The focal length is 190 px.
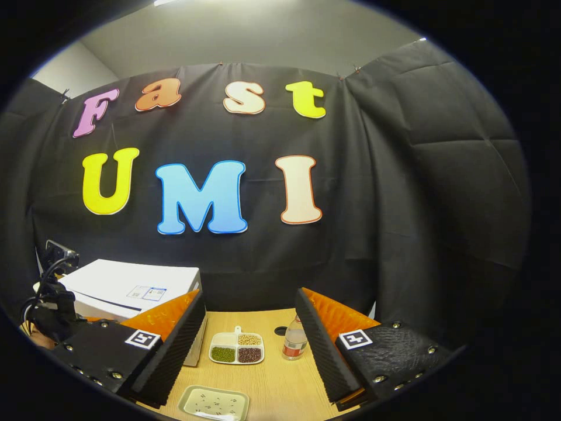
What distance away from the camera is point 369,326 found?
8.3cm

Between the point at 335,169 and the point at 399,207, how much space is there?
0.32 metres

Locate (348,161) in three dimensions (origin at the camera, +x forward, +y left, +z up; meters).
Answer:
(0.748, -0.302, 0.240)

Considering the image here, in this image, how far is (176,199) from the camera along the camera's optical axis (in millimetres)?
603

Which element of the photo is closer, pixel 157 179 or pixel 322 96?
pixel 157 179

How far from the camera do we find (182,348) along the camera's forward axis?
2.57 inches

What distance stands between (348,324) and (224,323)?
0.60 meters

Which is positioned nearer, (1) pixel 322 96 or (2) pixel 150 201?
(2) pixel 150 201

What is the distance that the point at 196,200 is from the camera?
2.049 feet

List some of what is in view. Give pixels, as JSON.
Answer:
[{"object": "speckled tray", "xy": [215, 403]}, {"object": "clear plastic bottle", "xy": [293, 340]}]

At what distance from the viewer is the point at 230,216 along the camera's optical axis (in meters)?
0.66

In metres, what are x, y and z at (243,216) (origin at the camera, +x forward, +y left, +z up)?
(0.674, 0.134, -0.026)

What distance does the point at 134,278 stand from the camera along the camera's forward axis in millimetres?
357

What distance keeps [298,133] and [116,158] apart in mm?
773

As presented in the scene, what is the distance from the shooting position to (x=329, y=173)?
75.0cm

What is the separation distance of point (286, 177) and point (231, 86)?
0.54 meters

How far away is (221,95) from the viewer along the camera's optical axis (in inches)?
24.63
